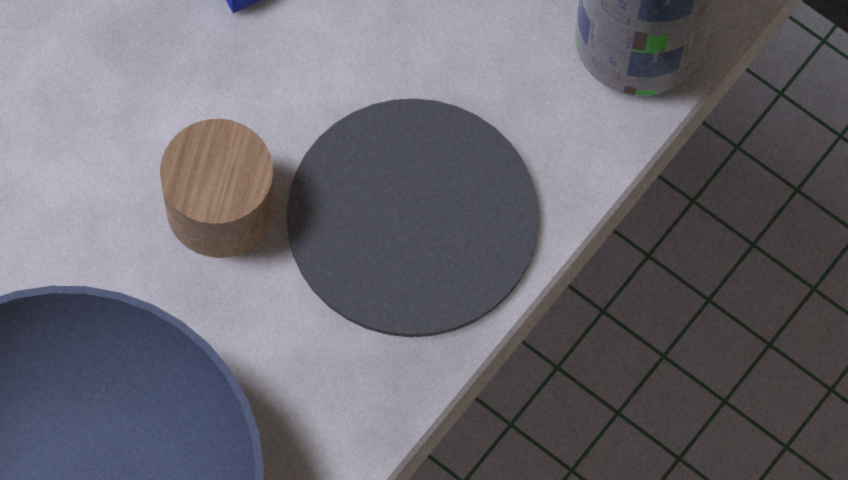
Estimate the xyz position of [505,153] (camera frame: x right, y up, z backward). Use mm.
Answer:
(33, 35, -1273)

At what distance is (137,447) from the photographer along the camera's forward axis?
122.7 cm

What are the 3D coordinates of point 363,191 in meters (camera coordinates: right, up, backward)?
(-0.024, 0.019, -1.267)

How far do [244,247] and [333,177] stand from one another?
0.151ft

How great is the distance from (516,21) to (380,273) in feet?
0.405

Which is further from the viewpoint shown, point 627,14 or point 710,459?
point 710,459

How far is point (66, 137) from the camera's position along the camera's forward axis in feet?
4.189

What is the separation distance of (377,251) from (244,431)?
4.30 inches

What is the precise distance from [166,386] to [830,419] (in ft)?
3.264

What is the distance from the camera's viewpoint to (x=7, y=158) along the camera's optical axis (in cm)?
127.3

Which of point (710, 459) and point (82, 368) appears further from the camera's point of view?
point (710, 459)

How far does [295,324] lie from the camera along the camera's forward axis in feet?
4.105

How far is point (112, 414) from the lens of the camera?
1.230 meters

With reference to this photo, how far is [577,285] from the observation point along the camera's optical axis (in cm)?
216.9

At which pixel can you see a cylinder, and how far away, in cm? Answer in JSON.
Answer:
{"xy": [218, 187], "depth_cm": 122.9}

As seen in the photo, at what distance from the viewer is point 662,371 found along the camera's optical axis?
214.9 cm

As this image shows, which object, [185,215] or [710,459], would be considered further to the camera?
[710,459]

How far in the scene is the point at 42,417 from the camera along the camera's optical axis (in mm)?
1230
